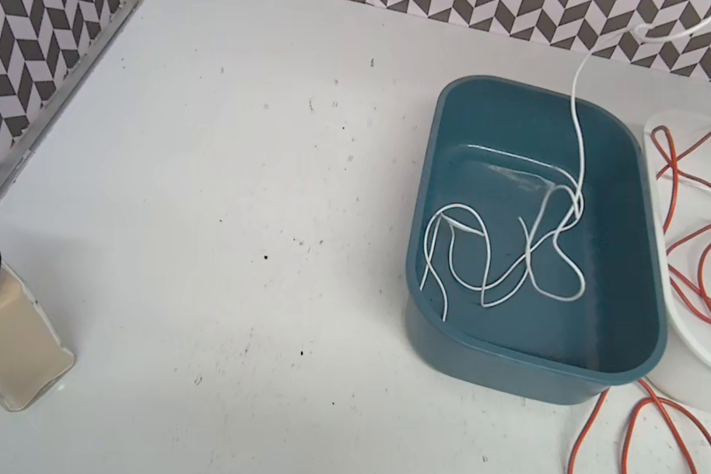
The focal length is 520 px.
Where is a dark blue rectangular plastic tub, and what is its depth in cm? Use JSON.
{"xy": [530, 373], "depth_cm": 31.8}
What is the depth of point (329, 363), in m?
0.355
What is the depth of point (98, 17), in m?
0.582
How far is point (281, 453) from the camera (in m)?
0.316
